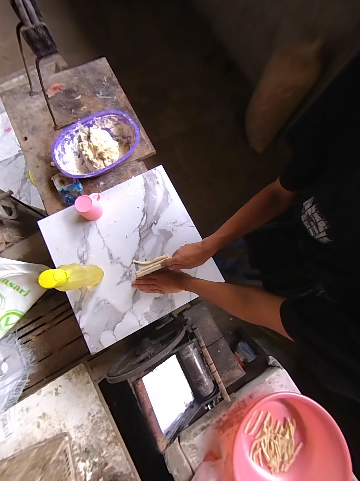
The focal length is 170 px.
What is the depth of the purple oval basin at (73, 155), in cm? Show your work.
Endpoints: (55, 165), (134, 121)
Physical size ~ 34.0 cm
Size in the image = sqrt((134 - 55)**2 + (165 - 121)**2) = 90 px
Distance from the camera = focal length * physical size / size in the image = 170 * 34.0 / 90 = 64.2 cm
